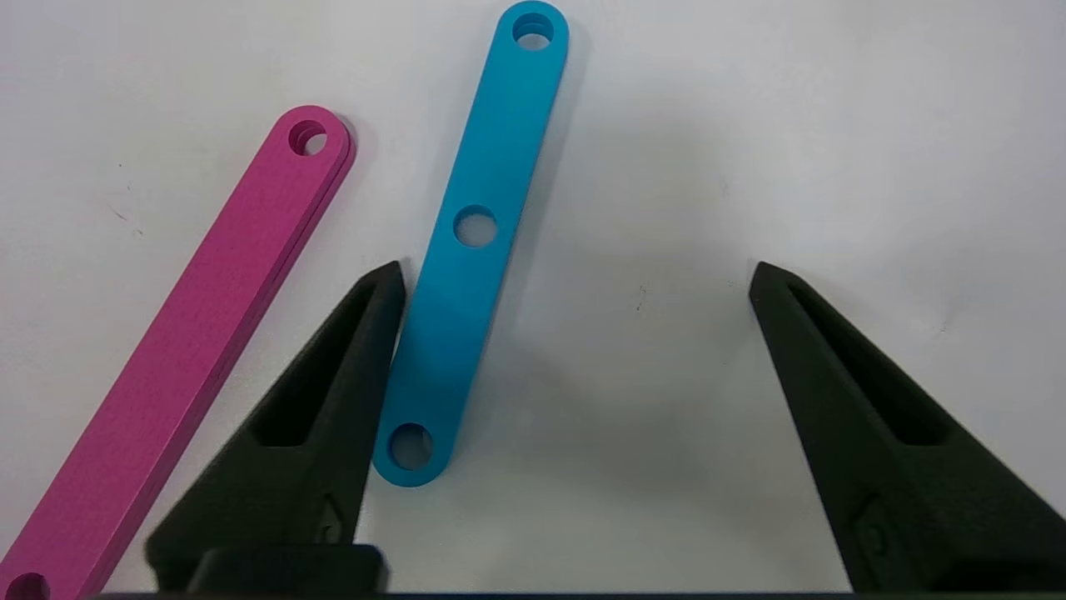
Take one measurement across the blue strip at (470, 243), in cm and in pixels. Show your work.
True size ≈ 1.8 cm
Opposite edges: (433, 233), (508, 254)
Apparent size = √((508 − 433)² + (254 − 233)²) = 78 px
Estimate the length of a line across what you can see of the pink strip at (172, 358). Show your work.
True size ≈ 1.9 cm
Opposite edges: (142, 339), (219, 388)
Apparent size = √((219 − 142)² + (388 − 339)²) = 91 px
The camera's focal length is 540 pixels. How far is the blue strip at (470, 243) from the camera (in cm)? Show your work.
Distance = focal length × true size / apparent size = 540 × 1.8 / 78 = 12.5 cm
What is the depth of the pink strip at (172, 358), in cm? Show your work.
Distance = focal length × true size / apparent size = 540 × 1.9 / 91 = 11.3 cm
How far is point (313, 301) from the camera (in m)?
0.129
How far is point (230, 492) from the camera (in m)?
0.071
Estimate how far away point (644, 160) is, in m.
0.135
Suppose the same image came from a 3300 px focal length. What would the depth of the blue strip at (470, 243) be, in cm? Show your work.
Distance = focal length × true size / apparent size = 3300 × 1.8 / 78 = 76.2 cm
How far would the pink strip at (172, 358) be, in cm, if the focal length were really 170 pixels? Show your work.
Distance = focal length × true size / apparent size = 170 × 1.9 / 91 = 3.5 cm
